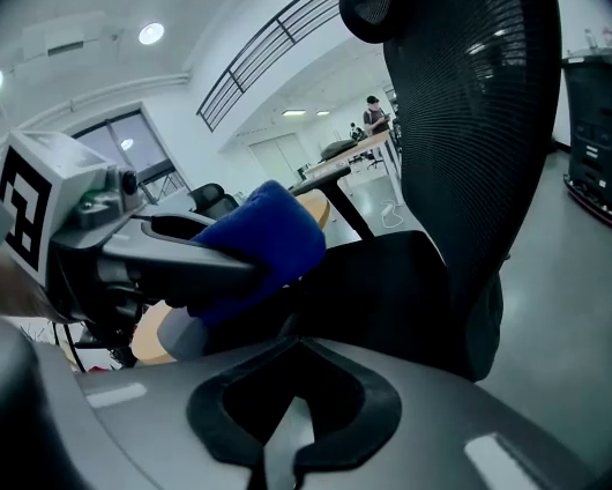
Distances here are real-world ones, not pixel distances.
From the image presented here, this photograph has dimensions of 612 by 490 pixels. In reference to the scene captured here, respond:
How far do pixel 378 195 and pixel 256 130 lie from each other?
14.294ft

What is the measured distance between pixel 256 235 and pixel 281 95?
4.327 m

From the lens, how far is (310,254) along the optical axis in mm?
132

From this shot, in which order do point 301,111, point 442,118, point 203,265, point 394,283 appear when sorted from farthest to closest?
1. point 301,111
2. point 394,283
3. point 442,118
4. point 203,265

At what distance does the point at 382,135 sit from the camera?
70.36 inches

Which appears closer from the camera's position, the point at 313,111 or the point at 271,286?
the point at 271,286

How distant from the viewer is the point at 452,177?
183mm

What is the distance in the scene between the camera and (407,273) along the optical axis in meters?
0.420

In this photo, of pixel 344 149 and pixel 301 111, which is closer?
pixel 344 149

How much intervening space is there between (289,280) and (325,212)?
378 millimetres

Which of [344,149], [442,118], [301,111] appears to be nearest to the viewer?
[442,118]

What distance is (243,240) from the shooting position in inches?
4.25

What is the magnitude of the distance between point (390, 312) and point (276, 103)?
4615mm

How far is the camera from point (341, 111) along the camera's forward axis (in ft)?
19.349

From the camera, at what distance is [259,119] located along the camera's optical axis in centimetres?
380.3

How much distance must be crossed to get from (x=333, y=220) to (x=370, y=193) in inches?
31.03

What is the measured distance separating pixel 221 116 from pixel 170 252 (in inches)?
205.01

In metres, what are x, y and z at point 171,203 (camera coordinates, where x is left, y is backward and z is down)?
(3.134, -3.417, -0.981)

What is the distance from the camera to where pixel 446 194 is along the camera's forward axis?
21.3 centimetres

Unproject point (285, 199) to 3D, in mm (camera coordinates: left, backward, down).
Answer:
(13, -112, -30)

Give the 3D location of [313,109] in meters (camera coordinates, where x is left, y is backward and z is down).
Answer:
(-0.282, -5.206, -4.714)

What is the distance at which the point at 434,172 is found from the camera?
0.238 metres

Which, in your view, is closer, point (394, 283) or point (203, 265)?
point (203, 265)
